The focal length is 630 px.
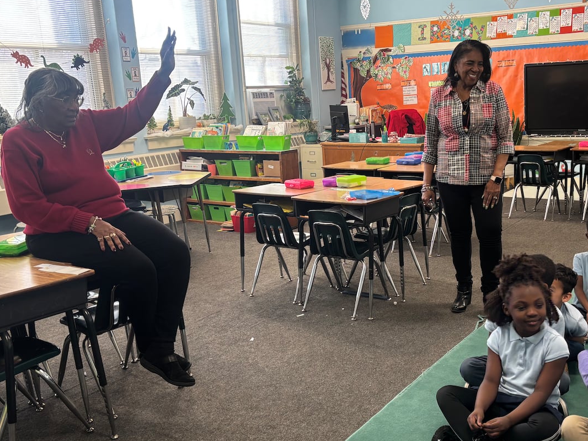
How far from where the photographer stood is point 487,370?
7.38 feet

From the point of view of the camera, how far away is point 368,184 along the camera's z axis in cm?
498

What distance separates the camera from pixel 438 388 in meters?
2.92

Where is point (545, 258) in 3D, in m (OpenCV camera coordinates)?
(1.16, 0.17, 2.82)

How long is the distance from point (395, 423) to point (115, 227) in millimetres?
1508

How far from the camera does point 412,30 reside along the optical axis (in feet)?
31.0

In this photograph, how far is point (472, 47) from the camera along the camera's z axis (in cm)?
355

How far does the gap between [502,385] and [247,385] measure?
4.55 ft

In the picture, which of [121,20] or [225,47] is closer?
[121,20]

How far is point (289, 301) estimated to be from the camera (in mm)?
4516

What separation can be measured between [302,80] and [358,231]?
558cm

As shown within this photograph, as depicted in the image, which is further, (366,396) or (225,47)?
(225,47)

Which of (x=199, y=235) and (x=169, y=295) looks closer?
(x=169, y=295)

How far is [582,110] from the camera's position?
26.1 feet

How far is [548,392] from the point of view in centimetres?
214

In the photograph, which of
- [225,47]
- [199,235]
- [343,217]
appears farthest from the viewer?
[225,47]

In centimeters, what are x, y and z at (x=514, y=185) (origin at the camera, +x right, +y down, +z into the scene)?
(270, -43, 756)

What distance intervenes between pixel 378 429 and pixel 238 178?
5105 mm

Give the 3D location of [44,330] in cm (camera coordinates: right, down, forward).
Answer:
(-165, 73, 432)

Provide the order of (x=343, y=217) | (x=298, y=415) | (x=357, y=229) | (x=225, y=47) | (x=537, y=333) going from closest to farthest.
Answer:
(x=537, y=333), (x=298, y=415), (x=343, y=217), (x=357, y=229), (x=225, y=47)

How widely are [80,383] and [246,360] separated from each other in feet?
3.19

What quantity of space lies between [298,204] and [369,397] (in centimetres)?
206

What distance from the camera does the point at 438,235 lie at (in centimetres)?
594
